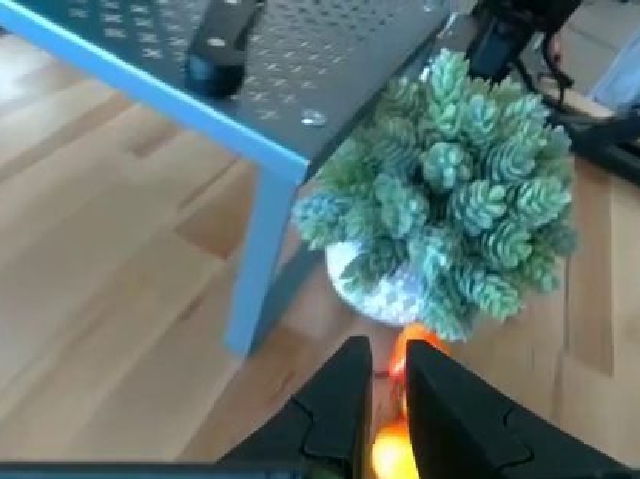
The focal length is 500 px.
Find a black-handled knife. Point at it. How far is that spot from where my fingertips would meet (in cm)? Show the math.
Where the fingertips would meet: at (387, 368), depth ≈ 11.0 cm
Black-handled knife: at (219, 45), depth ≈ 17.6 cm
Forward = object depth - fingertip depth = 17.6 - 11.0 = 6.6 cm
Right of the fingertips ≈ -5.3 cm
Down from the fingertips ≈ -10.3 cm
Distance = sqrt(forward^2 + right^2 + down^2) = sqrt(6.6^2 + (-5.3)^2 + (-10.3)^2) = 13.3 cm
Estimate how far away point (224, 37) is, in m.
0.180
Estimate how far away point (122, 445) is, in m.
0.222
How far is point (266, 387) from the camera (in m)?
0.262
